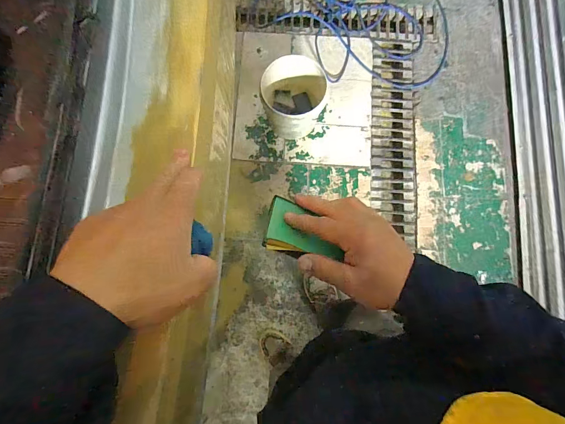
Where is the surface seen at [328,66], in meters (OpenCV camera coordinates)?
(0.224, -0.701, 1.615)

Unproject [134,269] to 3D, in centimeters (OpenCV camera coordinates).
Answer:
(-9.9, 3.8, 22.4)

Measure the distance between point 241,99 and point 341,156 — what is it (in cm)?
54.9

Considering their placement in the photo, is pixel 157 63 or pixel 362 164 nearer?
pixel 157 63

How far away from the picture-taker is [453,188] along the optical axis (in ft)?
5.20

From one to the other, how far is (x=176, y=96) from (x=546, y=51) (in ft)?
5.94

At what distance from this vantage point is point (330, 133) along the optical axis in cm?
160.4

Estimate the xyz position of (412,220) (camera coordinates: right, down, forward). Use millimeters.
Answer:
(603, 37, 1556)

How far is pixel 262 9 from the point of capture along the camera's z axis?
1.71 m

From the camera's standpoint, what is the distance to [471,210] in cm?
157.0

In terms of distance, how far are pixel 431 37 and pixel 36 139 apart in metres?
1.91

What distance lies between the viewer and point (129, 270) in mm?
222

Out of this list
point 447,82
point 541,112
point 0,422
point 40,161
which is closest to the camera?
point 0,422

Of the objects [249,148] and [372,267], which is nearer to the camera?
[372,267]

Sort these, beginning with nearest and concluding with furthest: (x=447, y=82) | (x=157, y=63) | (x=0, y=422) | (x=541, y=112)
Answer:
(x=0, y=422)
(x=157, y=63)
(x=541, y=112)
(x=447, y=82)

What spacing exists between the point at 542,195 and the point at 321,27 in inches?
50.76

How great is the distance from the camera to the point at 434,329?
34.1cm

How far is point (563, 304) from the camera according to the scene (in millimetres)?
1318

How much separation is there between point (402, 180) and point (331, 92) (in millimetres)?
548

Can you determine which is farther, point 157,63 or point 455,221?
point 455,221

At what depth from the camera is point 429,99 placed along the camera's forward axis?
1.64 m

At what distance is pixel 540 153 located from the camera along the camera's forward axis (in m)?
1.48

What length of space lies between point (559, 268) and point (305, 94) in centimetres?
126.7
